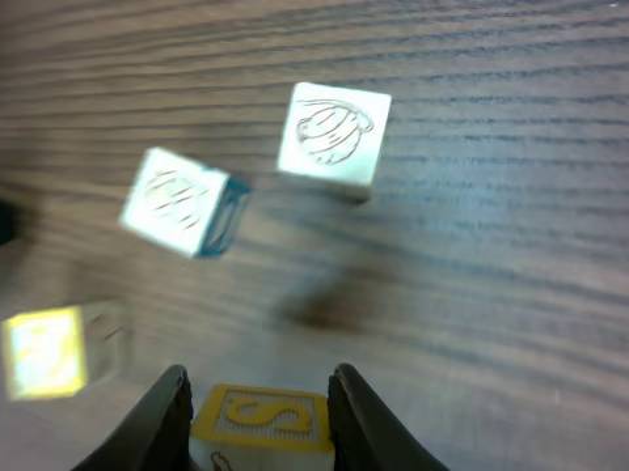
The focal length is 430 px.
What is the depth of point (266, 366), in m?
0.16
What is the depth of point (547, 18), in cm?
14.4
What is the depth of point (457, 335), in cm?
14.8
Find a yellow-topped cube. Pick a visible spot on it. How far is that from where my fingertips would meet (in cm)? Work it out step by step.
Where the fingertips would meet: at (257, 389), depth ≈ 9.5 cm
Yellow-topped cube: at (260, 425), depth ≈ 8.4 cm
Ahead = object depth − fingertip depth = 8.4 − 9.5 = -1.1 cm
Right of the fingertips ≈ 0.1 cm
Down from the fingertips ≈ 0.3 cm
Total distance = √(ahead² + right² + down²) = √((-1.1)² + 0.1² + 0.3²) = 1.1 cm
